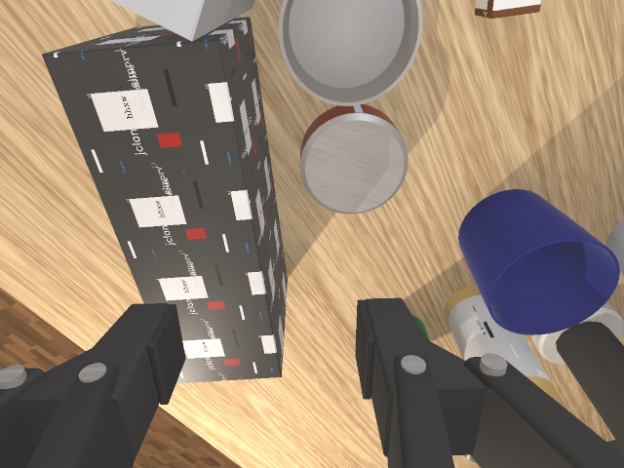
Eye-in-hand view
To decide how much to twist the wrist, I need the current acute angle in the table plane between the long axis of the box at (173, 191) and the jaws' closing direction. 86°.
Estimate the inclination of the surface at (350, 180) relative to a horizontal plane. 0°.
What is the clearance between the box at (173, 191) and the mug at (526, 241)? 0.165 metres.
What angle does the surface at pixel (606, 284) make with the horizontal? 88°.
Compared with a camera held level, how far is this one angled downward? 57°.
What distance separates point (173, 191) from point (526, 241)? 0.249 metres.
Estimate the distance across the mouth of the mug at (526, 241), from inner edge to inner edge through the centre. 0.093 metres.
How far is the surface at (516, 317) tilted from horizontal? 87°.
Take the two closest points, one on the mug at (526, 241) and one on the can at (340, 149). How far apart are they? 0.083 metres.
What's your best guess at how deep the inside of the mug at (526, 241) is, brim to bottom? 0.087 metres.
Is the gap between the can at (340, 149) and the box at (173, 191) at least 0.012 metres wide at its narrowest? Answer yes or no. Yes.
